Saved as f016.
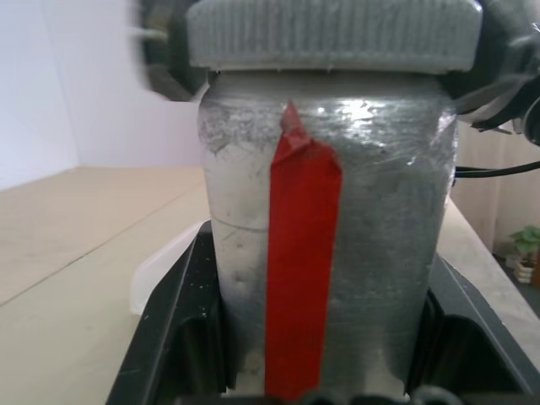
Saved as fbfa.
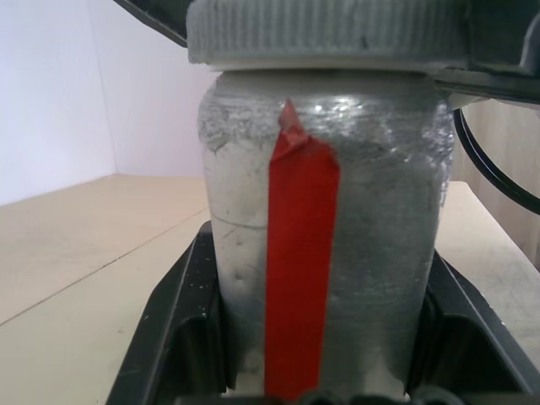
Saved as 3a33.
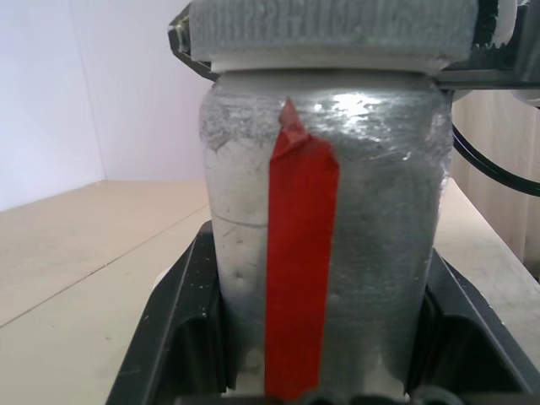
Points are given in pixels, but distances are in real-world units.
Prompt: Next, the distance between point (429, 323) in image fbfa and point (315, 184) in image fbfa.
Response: They're about 34mm apart.

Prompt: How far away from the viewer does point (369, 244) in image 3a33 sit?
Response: Around 56mm.

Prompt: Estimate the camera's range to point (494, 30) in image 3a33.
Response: I'd say 62mm.

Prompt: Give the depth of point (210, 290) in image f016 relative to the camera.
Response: The depth is 63mm.

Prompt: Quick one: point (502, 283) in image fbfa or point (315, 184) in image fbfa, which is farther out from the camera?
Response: I think point (502, 283) in image fbfa.

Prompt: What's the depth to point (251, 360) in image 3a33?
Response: Depth: 63mm.

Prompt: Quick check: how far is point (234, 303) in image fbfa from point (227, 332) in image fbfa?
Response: Looks like 8mm.

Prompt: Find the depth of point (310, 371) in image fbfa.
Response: About 61mm.

